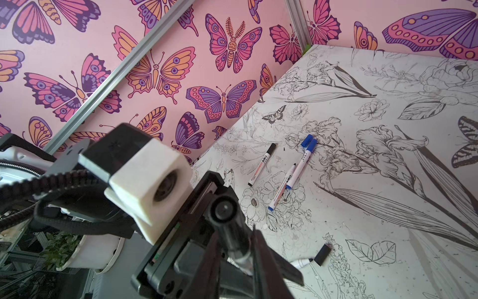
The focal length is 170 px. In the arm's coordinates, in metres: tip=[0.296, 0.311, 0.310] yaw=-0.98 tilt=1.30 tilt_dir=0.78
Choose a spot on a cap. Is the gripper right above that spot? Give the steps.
Cap: at (309, 137)
Where the gripper would land: (334, 292)
Offset right in the image ~ 0.059 m (measured parallel to the ground, though from here the point appears left of the landing spot)
Offset up in the image ~ 0.289 m
Image right, in the arm's axes = (cos(yaw), sin(yaw)) = (cos(-0.98), sin(-0.98)) = (0.557, -0.830)
Image up, in the arm's axes = (-sin(yaw), cos(yaw)) = (0.830, 0.557)
Move = offset right * image right + offset up * image up = 0.059 * (0.557, -0.830) + 0.289 * (0.830, 0.557) = (0.273, 0.112) m
Goal = tip + move = (0.296, 0.311) + (0.273, 0.112) = (0.569, 0.423) m
Distance to move = sqrt(0.273**2 + 0.112**2) = 0.295 m
Lined up (within 0.02 m)? 0.295 >= 0.02, so no
